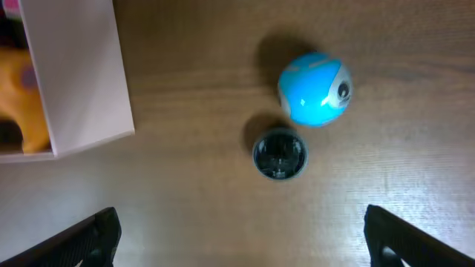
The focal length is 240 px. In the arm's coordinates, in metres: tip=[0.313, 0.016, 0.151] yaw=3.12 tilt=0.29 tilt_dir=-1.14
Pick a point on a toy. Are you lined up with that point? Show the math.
Toy: pixel (20, 100)
Where the gripper would land: (255, 144)
Gap right in the picture ≈ -0.167 m
Gap up in the picture ≈ 0.044 m
Picture right, in the arm's axes = (cos(yaw), sin(yaw)) = (cos(3.12), sin(3.12)) = (-1.000, 0.022)
Picture up, in the arm's axes = (-sin(yaw), cos(yaw)) = (-0.022, -1.000)
Move = gap right × picture right + gap up × picture up = -0.167 × (-1.000, 0.022) + 0.044 × (-0.022, -1.000) = (0.166, -0.048) m
Goal = tip + move = (0.313, 0.016) + (0.166, -0.048) = (0.479, -0.032) m
Distance to move = √(0.166² + (-0.048)²) = 0.173 m
Lined up (within 0.02 m)? 0.173 ≥ 0.02, so no
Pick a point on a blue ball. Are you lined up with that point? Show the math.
Blue ball: pixel (315, 85)
Where the gripper would land: (255, 144)
Gap right in the picture ≈ 0.047 m
Gap up in the picture ≈ 0.055 m
Picture right, in the arm's axes = (cos(yaw), sin(yaw)) = (cos(3.12), sin(3.12)) = (-1.000, 0.022)
Picture up, in the arm's axes = (-sin(yaw), cos(yaw)) = (-0.022, -1.000)
Move = gap right × picture right + gap up × picture up = 0.047 × (-1.000, 0.022) + 0.055 × (-0.022, -1.000) = (-0.048, -0.054) m
Goal = tip + move = (0.313, 0.016) + (-0.048, -0.054) = (0.265, -0.038) m
Distance to move = √((-0.048)² + (-0.054)²) = 0.072 m
Lined up (within 0.02 m)? 0.072 ≥ 0.02, so no
